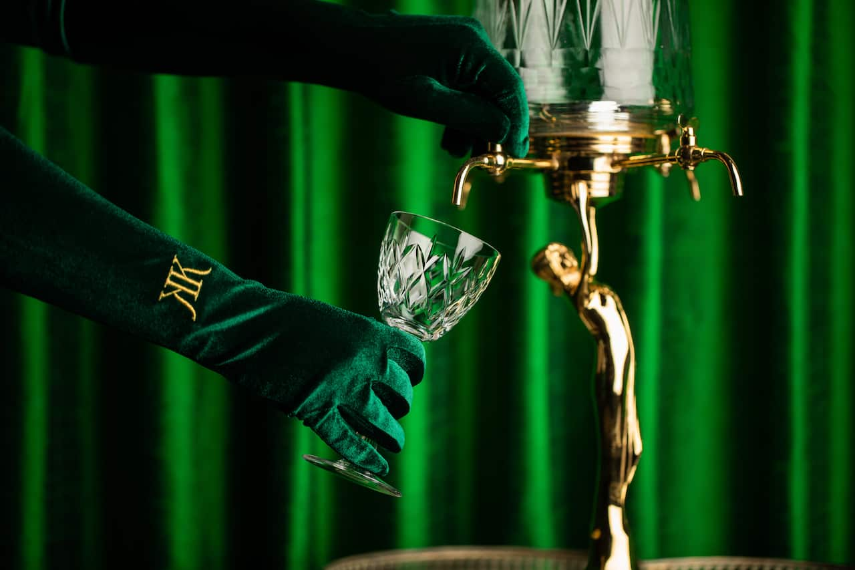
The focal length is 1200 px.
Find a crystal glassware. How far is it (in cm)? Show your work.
Position in the image: (423, 296)
Endpoints: (351, 481), (449, 227)
Apparent span = √((449 − 351)² + (481 − 227)²) = 272 px
Real span ≈ 16.1 cm
Distance = focal length × real span / apparent span = 1200 × 16.1 / 272 = 71.0 cm
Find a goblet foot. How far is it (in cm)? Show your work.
Position in the image: (354, 474)
Endpoints: (305, 454), (400, 493)
Apparent span = √((400 − 305)² + (493 − 454)²) = 103 px
Real span ≈ 5.9 cm
Distance = focal length × real span / apparent span = 1200 × 5.9 / 103 = 68.7 cm
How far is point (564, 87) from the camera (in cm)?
75.1
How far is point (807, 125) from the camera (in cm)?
103.1
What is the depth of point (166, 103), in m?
1.035
